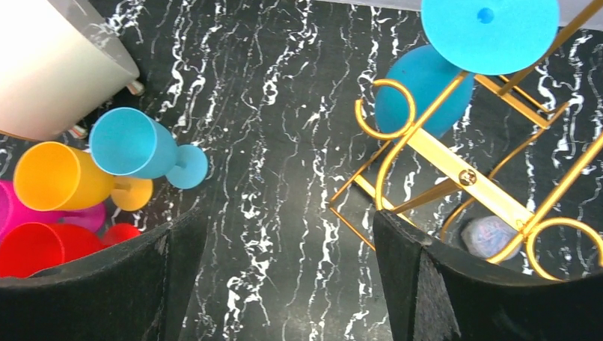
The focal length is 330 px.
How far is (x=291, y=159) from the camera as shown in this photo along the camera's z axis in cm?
52.5

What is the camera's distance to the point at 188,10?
0.595 metres

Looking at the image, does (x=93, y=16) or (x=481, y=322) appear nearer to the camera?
(x=481, y=322)

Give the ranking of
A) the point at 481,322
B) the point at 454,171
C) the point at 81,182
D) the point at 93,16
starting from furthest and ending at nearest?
1. the point at 93,16
2. the point at 81,182
3. the point at 454,171
4. the point at 481,322

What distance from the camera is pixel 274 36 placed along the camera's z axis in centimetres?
56.7

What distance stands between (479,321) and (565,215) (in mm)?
538

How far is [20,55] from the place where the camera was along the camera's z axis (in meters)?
0.371

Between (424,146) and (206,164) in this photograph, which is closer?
(424,146)

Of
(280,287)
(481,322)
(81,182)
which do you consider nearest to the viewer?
(481,322)

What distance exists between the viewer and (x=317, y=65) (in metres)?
0.549

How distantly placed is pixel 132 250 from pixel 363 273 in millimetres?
437

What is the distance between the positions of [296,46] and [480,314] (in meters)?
0.554

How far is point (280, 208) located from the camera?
51.4 centimetres

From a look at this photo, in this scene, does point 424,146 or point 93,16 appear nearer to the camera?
point 424,146

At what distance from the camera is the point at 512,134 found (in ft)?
1.619

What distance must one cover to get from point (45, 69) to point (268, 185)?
321 mm

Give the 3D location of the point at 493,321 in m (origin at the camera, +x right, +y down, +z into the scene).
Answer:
(0.035, 0.027, 0.057)

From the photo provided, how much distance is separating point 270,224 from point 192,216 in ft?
1.266

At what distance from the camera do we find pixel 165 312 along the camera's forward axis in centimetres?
10.4

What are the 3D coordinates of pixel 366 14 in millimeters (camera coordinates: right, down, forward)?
(112, -266, 555)

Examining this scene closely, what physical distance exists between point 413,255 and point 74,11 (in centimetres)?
53.5

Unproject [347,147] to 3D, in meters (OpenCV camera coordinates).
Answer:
(0.073, -0.036, 0.519)

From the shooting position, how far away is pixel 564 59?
1.655ft
